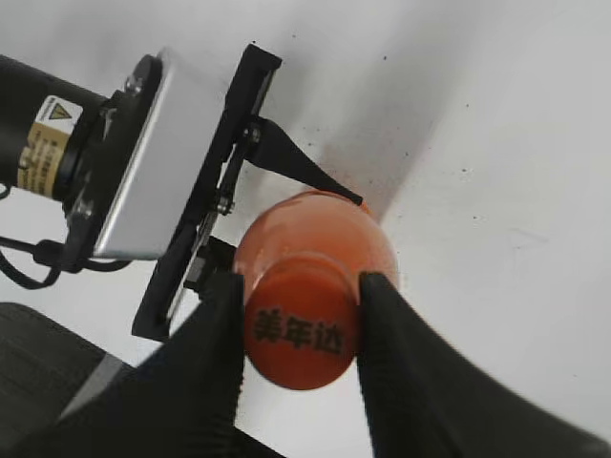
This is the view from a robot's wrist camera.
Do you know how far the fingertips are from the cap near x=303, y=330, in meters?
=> From the end effector fingertips to the cap near x=303, y=330 it is 0.009 m.
